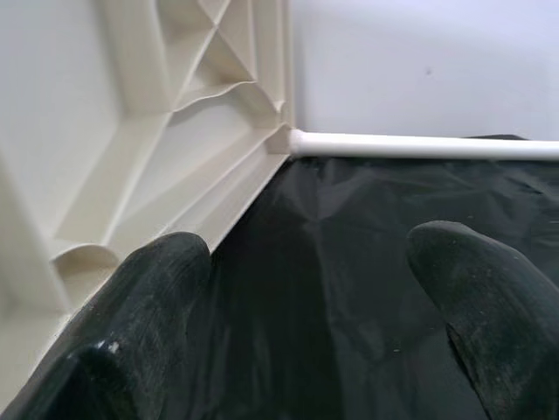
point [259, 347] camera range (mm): 254
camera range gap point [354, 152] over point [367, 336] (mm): 298
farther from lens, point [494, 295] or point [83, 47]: point [83, 47]
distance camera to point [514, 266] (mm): 67
